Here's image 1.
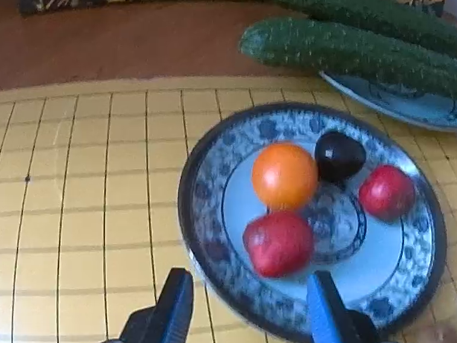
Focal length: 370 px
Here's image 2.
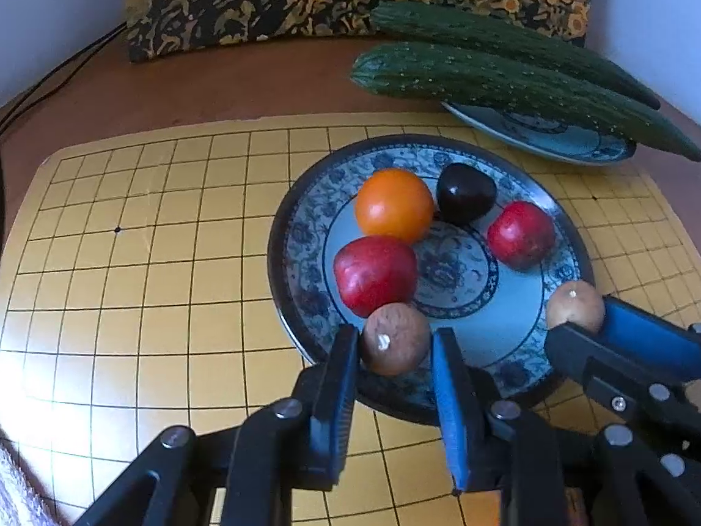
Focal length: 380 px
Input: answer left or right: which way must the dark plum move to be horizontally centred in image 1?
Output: Left.
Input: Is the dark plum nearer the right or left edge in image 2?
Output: Right.
